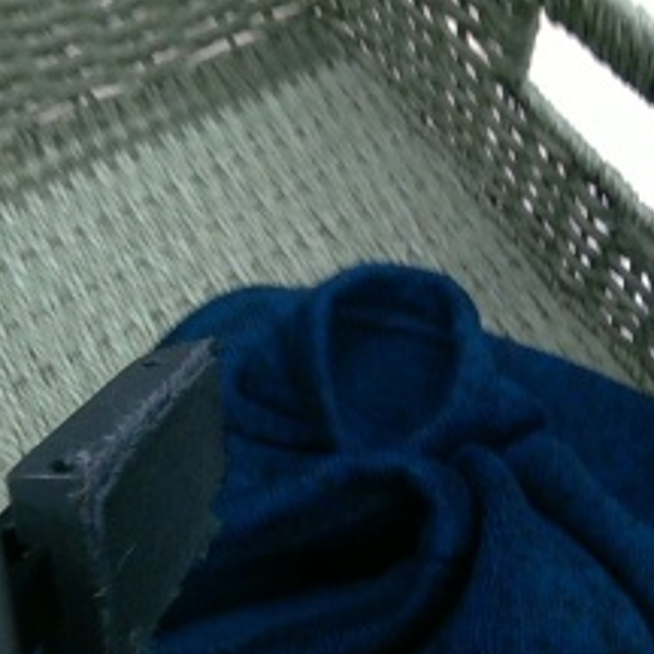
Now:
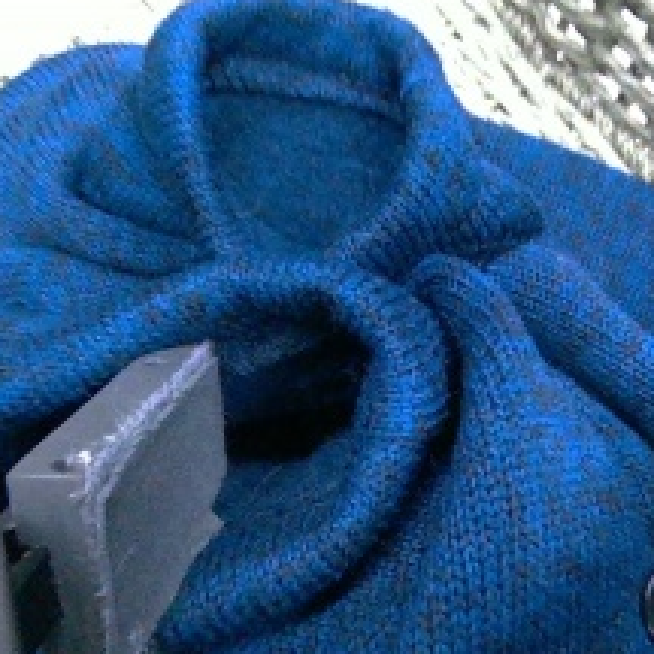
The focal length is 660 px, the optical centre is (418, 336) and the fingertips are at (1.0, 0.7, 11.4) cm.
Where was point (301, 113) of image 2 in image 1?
[386, 338]
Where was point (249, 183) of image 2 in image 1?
[351, 385]
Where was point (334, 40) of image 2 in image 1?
[410, 293]
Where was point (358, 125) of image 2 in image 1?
[424, 345]
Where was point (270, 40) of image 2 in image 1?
[370, 294]
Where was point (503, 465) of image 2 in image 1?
[500, 578]
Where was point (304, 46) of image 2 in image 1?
[390, 297]
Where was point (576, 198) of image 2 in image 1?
[576, 398]
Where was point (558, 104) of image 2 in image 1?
[570, 323]
